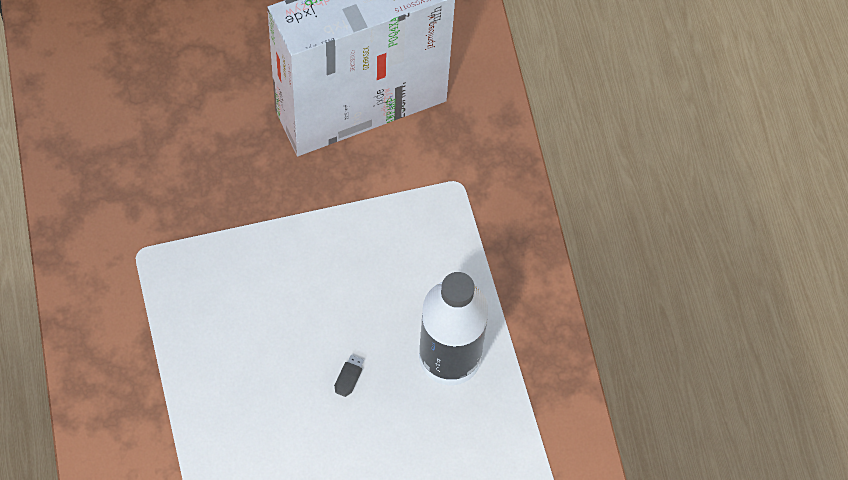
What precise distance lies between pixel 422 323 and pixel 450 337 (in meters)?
0.04

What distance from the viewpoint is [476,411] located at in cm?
183.0

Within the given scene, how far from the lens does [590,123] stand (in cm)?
288.9

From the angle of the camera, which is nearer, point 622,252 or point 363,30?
point 363,30

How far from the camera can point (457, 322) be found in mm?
1728

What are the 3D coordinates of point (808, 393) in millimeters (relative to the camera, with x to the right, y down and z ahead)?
(552, 220, 2703)

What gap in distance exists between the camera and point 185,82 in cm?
198.5

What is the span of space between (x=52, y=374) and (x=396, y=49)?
0.46 metres

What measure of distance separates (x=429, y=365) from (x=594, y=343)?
94.1cm

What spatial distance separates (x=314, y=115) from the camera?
6.201 ft

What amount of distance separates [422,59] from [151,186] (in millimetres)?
308

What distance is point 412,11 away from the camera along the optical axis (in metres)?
1.80

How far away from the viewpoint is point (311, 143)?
6.358ft

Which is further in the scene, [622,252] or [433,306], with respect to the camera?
[622,252]

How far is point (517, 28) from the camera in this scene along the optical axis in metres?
2.96

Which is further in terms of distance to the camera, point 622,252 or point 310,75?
point 622,252

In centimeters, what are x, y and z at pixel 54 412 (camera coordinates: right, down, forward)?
(-35.6, 16.6, 181.7)
